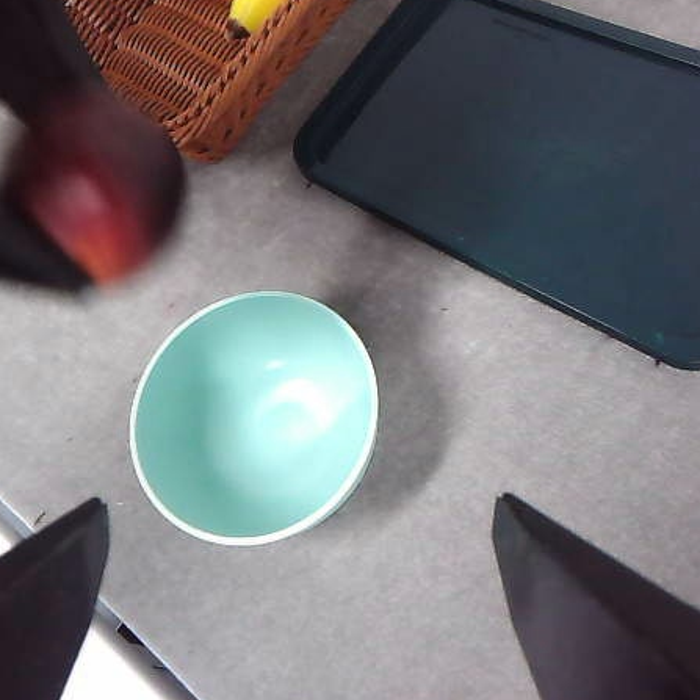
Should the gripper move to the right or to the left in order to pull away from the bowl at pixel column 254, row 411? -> right
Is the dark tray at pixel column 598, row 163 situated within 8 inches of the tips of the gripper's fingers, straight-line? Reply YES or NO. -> NO
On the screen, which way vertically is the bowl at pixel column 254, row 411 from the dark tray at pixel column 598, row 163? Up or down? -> down
